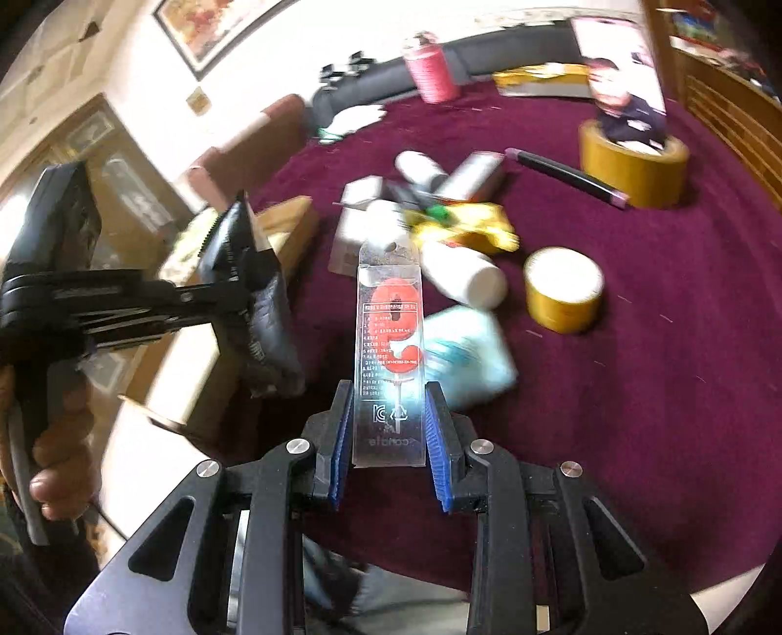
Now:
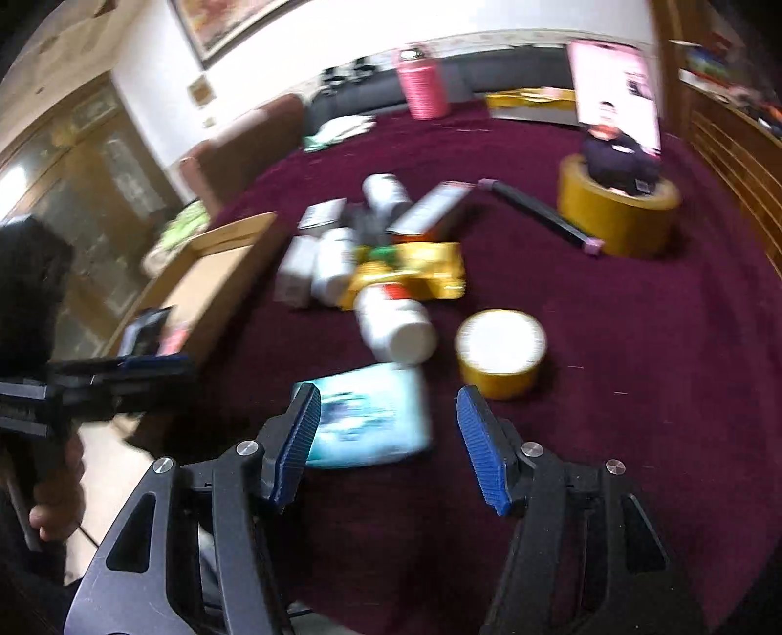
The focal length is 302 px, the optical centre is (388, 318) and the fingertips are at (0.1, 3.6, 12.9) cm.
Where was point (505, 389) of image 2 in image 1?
[574, 317]
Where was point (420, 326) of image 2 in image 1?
[492, 271]
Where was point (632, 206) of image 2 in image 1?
[650, 161]
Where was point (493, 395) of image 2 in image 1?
[563, 325]
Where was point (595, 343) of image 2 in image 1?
[639, 279]
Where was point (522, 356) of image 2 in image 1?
[588, 286]
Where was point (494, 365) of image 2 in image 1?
[564, 296]
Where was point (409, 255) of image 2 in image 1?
[463, 215]
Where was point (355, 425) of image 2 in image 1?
[442, 368]
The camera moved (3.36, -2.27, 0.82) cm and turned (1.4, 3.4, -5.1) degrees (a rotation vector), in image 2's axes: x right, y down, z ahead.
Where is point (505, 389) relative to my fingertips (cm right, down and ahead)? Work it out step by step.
Same point in image 1: (574, 317)
Lens distortion: noticeable, but triangulation still works here
With the camera's turn undone = (574, 317) rotated by (-1.4, -3.4, 5.1) degrees = (549, 340)
Shift in y = 340 - 389 = -49 px
Pixels from centre = 340 - 318 = 22 px
Depth = (focal length · move down - pixels from centre · move ahead) / shift = (302 · (-2.27) - 22 · 0.82) / (-49) = (-685.54 - 18.04) / (-49) = -703.58 / (-49) = 14.4 cm
Right of the camera ≈ 6.0 cm
Down from the camera ≈ 3.6 cm
Offset = (right, down, depth) - fingertips = (6.0, 3.6, 14.4) - (0.1, 3.6, 12.9) = (5.9, 0.0, 1.5) cm
If I closed now, would that point be between the fingertips? no
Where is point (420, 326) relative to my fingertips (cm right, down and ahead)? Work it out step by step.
Same point in image 1: (492, 271)
Lens distortion: too large to triangulate
Depth by eye ≈ 15.4 cm
Right of the camera = (x - centre x) · depth / focal length = (420 - 388) · 15.4 / 302 = 1.6 cm
Down from the camera = (y - centre y) · depth / focal length = (326 - 318) · 15.4 / 302 = 0.4 cm
Offset = (right, down, depth) - fingertips = (1.6, 0.4, 15.4) - (0.1, 3.6, 12.9) = (1.5, -3.2, 2.5) cm
If I closed now, would that point be between the fingertips? no
